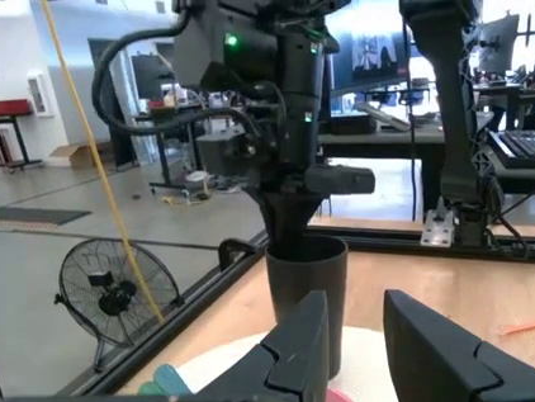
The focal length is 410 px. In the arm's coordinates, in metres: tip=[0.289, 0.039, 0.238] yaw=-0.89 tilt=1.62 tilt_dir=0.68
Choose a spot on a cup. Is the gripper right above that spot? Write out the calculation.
Cup: pixel (308, 268)
Going straight down, the gripper lands: below the image
Gap right in the image ≈ -0.021 m
Gap up in the image ≈ 0.250 m
Image right, in the arm's axes = (cos(yaw), sin(yaw)) = (cos(-0.89), sin(-0.89)) = (0.629, -0.777)
Image up, in the arm's axes = (-sin(yaw), cos(yaw)) = (0.777, 0.629)
Move = gap right * image right + gap up * image up = -0.021 * (0.629, -0.777) + 0.250 * (0.777, 0.629) = (0.181, 0.174) m
Goal = tip + move = (0.289, 0.039) + (0.181, 0.174) = (0.470, 0.213) m
Distance to move = sqrt(0.181^2 + 0.174^2) = 0.251 m
Lined up (within 0.02 m)? 0.251 >= 0.02, so no
